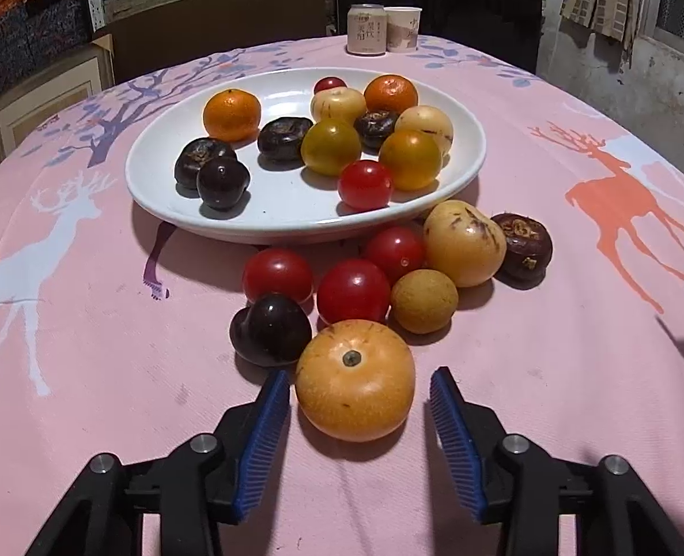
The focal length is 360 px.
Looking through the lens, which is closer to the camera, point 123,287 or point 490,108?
point 123,287

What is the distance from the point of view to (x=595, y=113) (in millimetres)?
349

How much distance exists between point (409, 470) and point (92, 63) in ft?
4.89

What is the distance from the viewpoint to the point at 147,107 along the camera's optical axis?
0.38 metres

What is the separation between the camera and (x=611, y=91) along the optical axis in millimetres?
1051

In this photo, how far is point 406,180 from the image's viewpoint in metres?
0.20

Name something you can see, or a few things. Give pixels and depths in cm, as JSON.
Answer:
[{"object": "drink can", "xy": [367, 29], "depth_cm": 46.6}, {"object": "paper cup", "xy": [403, 27], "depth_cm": 48.6}, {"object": "large orange persimmon", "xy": [355, 379], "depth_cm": 10.8}, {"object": "dark plum", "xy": [276, 329], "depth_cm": 12.7}, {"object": "pale melon-like fruit", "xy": [465, 242], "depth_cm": 14.4}, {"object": "white plate", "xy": [283, 209], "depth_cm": 20.2}]

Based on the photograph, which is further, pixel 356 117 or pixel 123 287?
pixel 356 117

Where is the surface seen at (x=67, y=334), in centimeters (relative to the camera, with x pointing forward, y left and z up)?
(14.9, 15.1, -2.9)

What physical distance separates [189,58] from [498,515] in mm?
1454

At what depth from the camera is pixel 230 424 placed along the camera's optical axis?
87 mm

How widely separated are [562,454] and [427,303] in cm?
8.6

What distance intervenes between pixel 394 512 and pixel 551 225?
19.6cm

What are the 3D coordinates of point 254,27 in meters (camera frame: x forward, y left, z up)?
(1.057, 0.337, 0.934)

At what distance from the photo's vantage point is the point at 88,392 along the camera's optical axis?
12.9 cm

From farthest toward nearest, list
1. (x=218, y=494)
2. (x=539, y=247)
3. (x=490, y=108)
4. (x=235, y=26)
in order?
(x=235, y=26), (x=490, y=108), (x=539, y=247), (x=218, y=494)

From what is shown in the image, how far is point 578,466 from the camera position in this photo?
6.4 centimetres

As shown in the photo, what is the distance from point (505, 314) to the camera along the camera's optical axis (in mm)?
157
